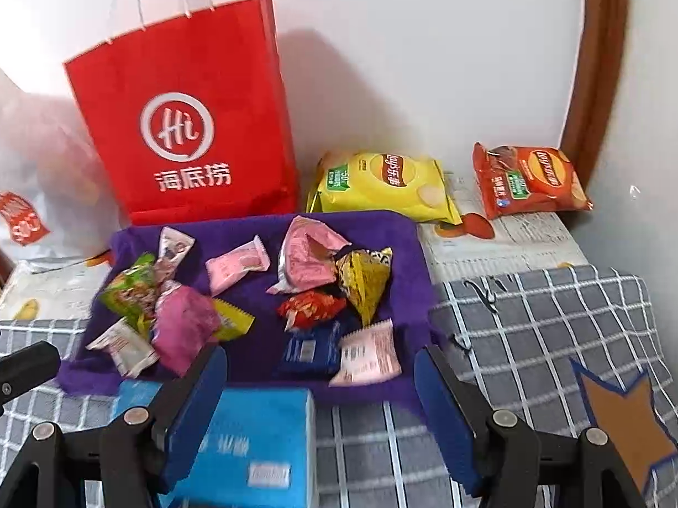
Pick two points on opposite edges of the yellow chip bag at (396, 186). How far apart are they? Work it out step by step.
Real size ≈ 16.5 cm
Opposite edges: (317, 180), (446, 191)
Apparent size = √((446 − 317)² + (191 − 180)²) = 129 px
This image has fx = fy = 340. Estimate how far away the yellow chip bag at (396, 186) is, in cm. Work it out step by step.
Distance from the camera = focal length × real size ÷ apparent size = 340 × 16.5 ÷ 129 = 43.5 cm
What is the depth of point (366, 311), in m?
0.299
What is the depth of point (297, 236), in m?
0.324
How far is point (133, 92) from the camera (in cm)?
28.1
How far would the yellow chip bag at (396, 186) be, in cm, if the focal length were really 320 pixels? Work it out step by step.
Distance from the camera = focal length × real size ÷ apparent size = 320 × 16.5 ÷ 129 = 40.9 cm
